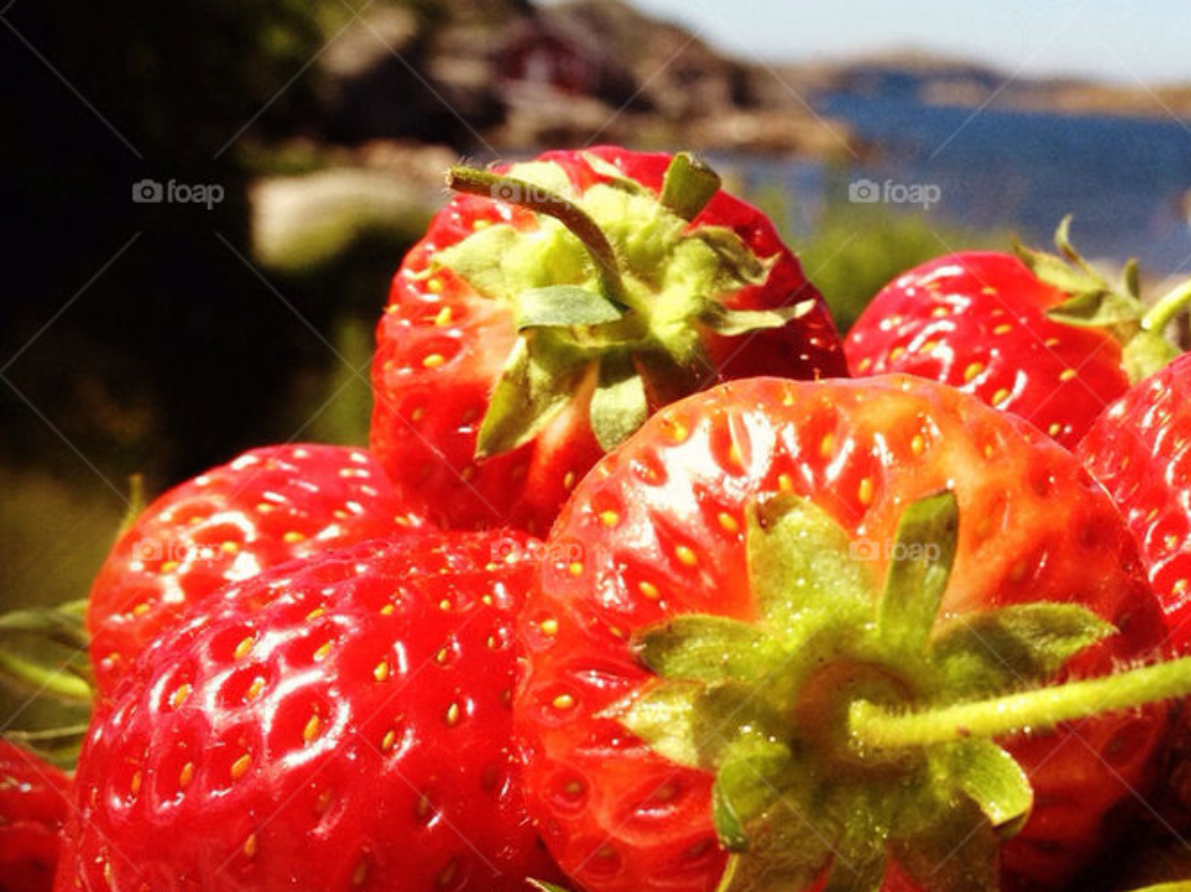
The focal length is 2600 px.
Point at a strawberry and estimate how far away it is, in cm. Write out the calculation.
Pixel: (833, 672)
Opposite edges: (522, 742), (1150, 608)
Size in the image = √((1150 - 522)² + (742 - 608)²) = 642 px
True size ≈ 3.6 cm
Distance from the camera = focal length · true size / size in the image = 2600 · 3.6 / 642 = 14.6 cm
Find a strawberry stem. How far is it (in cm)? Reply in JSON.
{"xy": [1027, 706], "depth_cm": 13.7}
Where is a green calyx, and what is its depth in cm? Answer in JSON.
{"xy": [867, 719], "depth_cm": 13.9}
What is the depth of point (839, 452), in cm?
14.7
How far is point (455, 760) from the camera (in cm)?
15.7
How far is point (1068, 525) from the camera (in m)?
0.148
